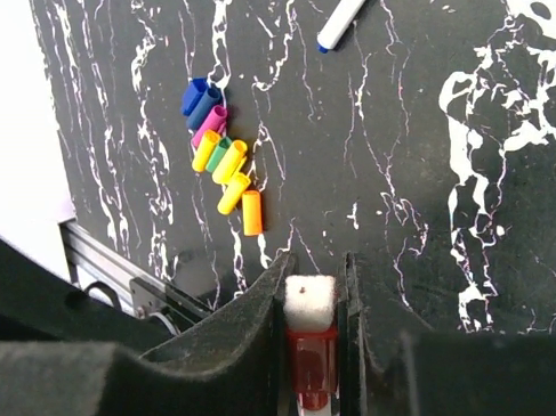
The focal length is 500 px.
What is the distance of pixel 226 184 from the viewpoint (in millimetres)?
373

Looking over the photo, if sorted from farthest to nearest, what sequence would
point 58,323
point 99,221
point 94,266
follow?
point 94,266 → point 99,221 → point 58,323

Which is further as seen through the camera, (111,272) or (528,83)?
(111,272)

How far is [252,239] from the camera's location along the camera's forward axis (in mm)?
378

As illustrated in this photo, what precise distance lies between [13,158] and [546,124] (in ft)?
2.15

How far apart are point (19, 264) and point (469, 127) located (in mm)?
178

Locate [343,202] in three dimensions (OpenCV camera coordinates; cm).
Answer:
(3.9, -0.3, 29.1)

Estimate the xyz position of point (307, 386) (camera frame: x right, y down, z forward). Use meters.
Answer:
(0.007, 0.043, 0.120)

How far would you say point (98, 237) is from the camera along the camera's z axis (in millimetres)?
651

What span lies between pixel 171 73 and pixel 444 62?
9.87 inches

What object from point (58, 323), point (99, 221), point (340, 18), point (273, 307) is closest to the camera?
point (273, 307)

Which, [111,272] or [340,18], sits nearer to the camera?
[340,18]

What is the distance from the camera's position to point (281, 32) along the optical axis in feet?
0.97

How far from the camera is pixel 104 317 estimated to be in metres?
0.15

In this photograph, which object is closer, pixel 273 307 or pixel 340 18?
pixel 273 307

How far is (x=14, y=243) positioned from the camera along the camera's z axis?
70.3 cm

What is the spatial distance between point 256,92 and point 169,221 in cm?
19.7

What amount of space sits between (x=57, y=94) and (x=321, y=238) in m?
0.45

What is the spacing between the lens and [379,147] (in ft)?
0.85

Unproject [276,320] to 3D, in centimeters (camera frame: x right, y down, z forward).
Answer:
(0.0, 2.2, 9.9)

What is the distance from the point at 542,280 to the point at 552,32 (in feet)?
0.34

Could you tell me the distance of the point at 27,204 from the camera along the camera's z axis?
2.294 feet

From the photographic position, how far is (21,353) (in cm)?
3.6
